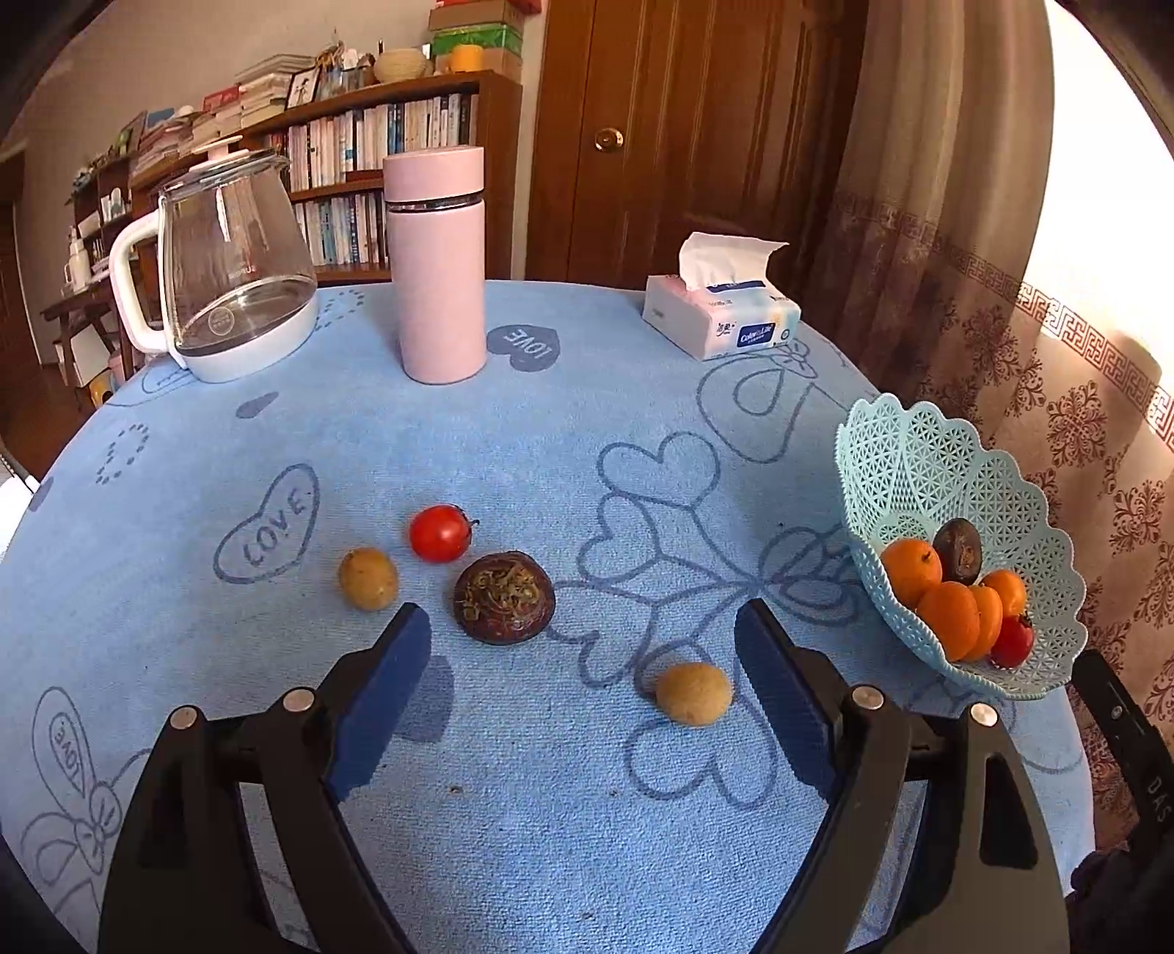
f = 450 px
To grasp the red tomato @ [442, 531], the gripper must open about 28 mm.
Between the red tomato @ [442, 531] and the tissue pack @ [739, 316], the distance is 296 mm.
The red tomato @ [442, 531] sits 187 mm from the camera.
